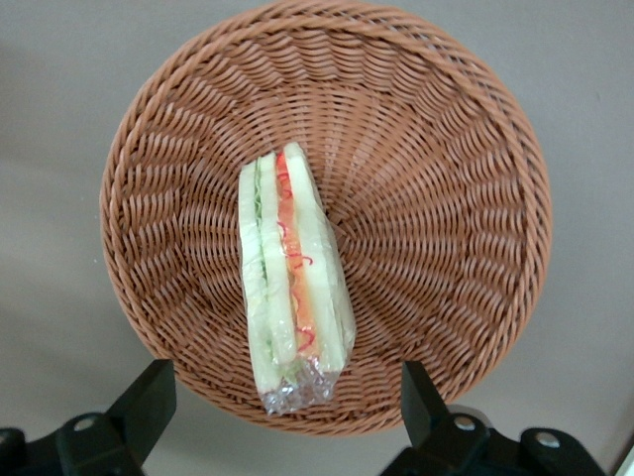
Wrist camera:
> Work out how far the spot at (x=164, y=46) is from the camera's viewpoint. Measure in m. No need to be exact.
0.27 metres.
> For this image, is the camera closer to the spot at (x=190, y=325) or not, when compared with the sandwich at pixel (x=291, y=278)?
No.
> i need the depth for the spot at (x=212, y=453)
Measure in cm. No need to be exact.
37 centimetres.
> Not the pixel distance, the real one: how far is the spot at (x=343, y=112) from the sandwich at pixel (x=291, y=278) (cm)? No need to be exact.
13 centimetres.
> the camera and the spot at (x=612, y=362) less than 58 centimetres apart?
Yes.
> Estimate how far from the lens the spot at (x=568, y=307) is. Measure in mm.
307 millimetres.
